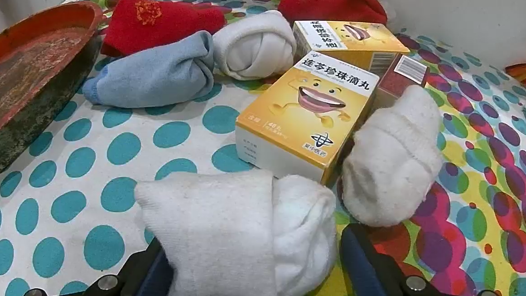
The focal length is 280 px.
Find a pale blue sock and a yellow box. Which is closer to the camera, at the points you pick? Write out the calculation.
Pale blue sock: pixel (174, 73), depth: about 15.4 cm
Yellow box: pixel (297, 128), depth: about 13.2 cm
Depths: 13.2 < 15.4
Answer: yellow box
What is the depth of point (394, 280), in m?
0.073
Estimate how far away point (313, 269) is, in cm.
9.7
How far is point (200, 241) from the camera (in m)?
0.089
